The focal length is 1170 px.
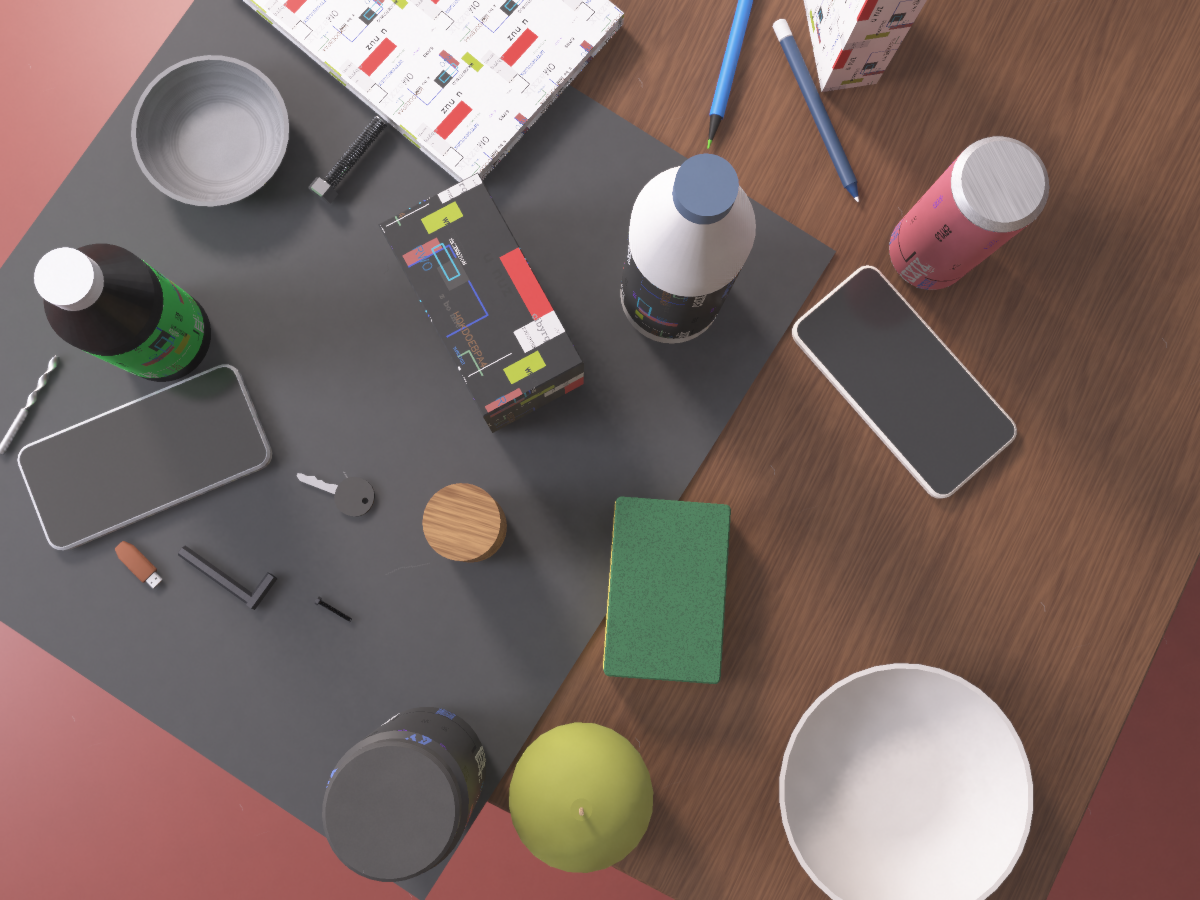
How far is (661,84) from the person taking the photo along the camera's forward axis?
0.766m

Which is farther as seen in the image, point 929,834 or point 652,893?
point 652,893

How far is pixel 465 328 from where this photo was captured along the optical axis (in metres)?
0.667

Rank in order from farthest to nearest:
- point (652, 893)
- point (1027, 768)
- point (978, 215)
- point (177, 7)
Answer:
point (177, 7) → point (652, 893) → point (1027, 768) → point (978, 215)

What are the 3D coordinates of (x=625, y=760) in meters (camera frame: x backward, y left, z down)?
(-0.657, -0.014, 0.175)

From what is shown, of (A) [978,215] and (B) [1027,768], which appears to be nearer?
(A) [978,215]

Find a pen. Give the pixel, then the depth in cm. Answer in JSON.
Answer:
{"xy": [816, 107], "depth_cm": 75.6}

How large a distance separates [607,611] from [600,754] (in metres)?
0.092

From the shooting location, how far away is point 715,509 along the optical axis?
0.705m

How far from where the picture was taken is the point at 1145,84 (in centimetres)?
77.2

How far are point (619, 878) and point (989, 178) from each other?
3.235 feet

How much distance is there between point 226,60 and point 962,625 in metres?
0.582

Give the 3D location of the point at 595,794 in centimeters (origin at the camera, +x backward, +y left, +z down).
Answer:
(-64.1, 0.2, 18.9)

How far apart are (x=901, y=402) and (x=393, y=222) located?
33.1 centimetres

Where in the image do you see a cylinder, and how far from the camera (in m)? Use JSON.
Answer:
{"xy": [464, 523], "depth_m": 0.668}

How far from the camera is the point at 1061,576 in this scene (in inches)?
28.94

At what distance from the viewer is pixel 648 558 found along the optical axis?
0.701 m

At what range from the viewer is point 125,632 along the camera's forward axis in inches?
28.26

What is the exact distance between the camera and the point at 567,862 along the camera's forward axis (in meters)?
0.647
